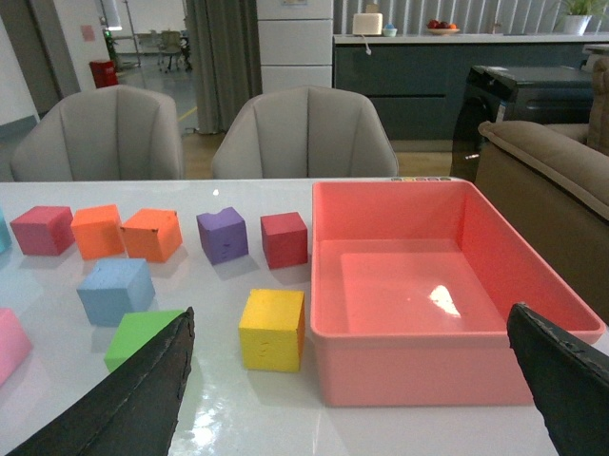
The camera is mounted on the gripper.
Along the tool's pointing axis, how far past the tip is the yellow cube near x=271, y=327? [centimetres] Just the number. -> 20.1
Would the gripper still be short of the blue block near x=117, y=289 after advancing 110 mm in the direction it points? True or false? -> true
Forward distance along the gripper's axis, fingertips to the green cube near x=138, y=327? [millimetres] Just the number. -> 203
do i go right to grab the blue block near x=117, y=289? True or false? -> false
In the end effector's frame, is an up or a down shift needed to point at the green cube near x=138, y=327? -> down
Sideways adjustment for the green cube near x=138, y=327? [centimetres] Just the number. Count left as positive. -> 17.5
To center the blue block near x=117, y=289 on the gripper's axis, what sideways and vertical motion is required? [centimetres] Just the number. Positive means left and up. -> [22.6, -20.5]
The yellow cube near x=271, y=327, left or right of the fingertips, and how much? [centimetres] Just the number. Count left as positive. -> 4.2
